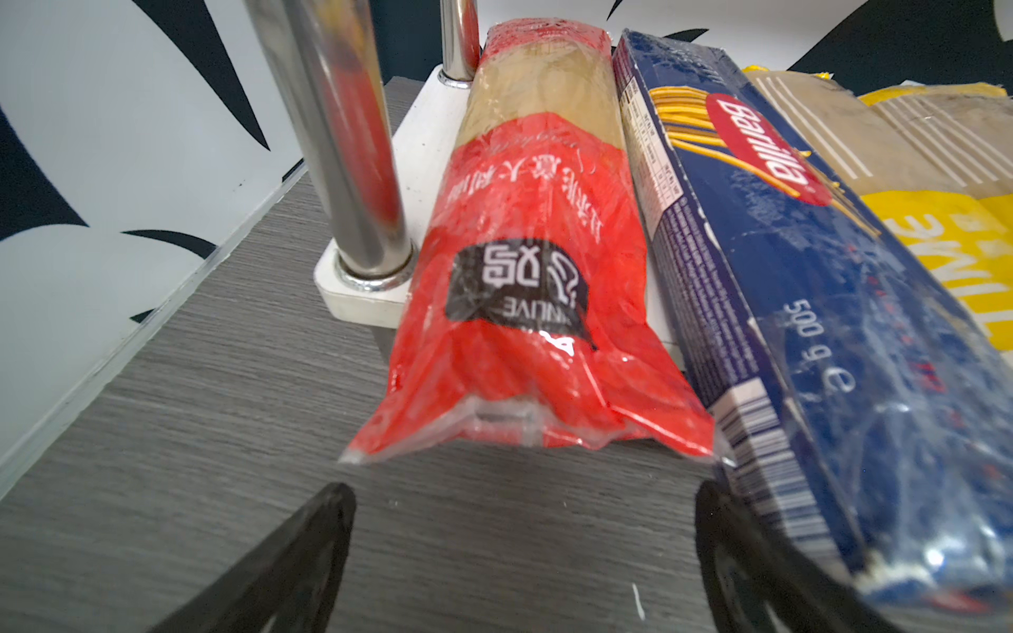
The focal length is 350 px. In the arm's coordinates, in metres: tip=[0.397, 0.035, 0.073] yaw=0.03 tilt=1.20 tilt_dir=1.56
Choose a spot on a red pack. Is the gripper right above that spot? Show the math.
Red pack: pixel (529, 359)
Where the gripper would land: (498, 550)
Offset right in the picture ~ -0.001 m
Offset up in the picture ~ 0.017 m
Picture right, in the arm's axes = (cos(yaw), sin(yaw)) = (cos(0.03), sin(0.03)) = (1.000, 0.030)
Picture up, in the arm's axes = (-sin(yaw), cos(yaw)) = (-0.030, 1.000)
Move = offset right * picture right + offset up * picture up = -0.001 * (1.000, 0.030) + 0.017 * (-0.030, 1.000) = (-0.002, 0.017) m
Goal = tip + move = (0.397, 0.035) + (-0.002, 0.017) = (0.395, 0.052) m
Length of the move = sqrt((-0.002)**2 + 0.017**2) = 0.017 m
Lined up (within 0.02 m)? 0.017 < 0.02, so yes
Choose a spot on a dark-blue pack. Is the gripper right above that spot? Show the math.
Dark-blue pack: pixel (852, 383)
Where the gripper would land: (498, 550)
Offset right in the picture ~ 0.065 m
Offset up in the picture ~ 0.012 m
Picture right, in the arm's axes = (cos(yaw), sin(yaw)) = (cos(0.03), sin(0.03)) = (1.000, 0.030)
Picture up, in the arm's axes = (-sin(yaw), cos(yaw)) = (-0.030, 1.000)
Move = offset right * picture right + offset up * picture up = 0.065 * (1.000, 0.030) + 0.012 * (-0.030, 1.000) = (0.065, 0.014) m
Goal = tip + move = (0.397, 0.035) + (0.065, 0.014) = (0.462, 0.049) m
Length of the move = sqrt(0.065**2 + 0.014**2) = 0.066 m
Lined up (within 0.02 m)? 0.066 >= 0.02, so no
